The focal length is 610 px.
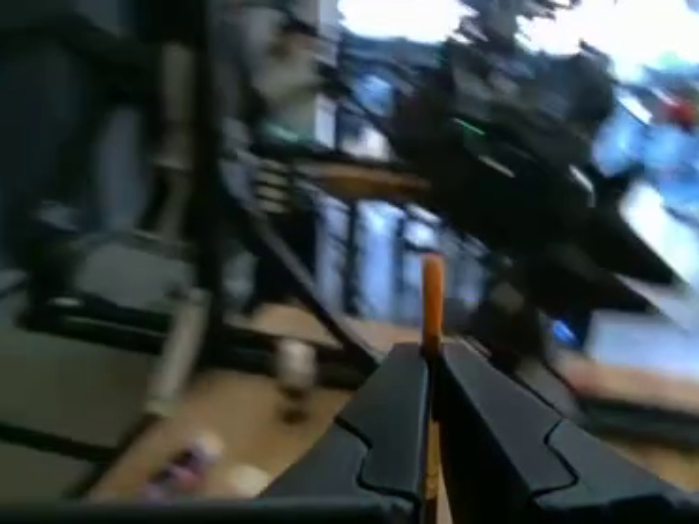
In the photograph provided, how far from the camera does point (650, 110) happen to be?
372.2 centimetres

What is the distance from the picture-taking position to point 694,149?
374.6cm

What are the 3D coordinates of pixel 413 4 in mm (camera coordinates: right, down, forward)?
(339, -1350, 3227)

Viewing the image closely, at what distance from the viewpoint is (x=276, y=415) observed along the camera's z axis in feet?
2.294

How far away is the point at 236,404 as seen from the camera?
0.716m

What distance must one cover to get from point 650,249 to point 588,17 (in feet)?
12.238

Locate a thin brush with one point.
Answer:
(430, 321)

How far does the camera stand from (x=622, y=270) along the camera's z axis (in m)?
0.422

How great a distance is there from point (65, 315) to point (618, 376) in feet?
2.446

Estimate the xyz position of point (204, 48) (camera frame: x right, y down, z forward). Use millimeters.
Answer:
(-147, -218, 640)

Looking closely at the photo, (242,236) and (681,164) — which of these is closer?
(242,236)

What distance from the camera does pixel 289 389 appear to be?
25.71 inches

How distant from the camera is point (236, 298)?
800 millimetres

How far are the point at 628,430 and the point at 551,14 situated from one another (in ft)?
11.523

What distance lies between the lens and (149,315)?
86.5cm

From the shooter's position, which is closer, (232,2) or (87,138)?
(232,2)

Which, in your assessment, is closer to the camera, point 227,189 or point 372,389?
point 372,389

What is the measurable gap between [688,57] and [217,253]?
379.6 cm
